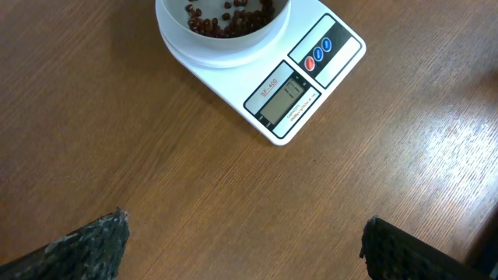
From the end effector fingertips to the white scale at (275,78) it is 0.20 meters.
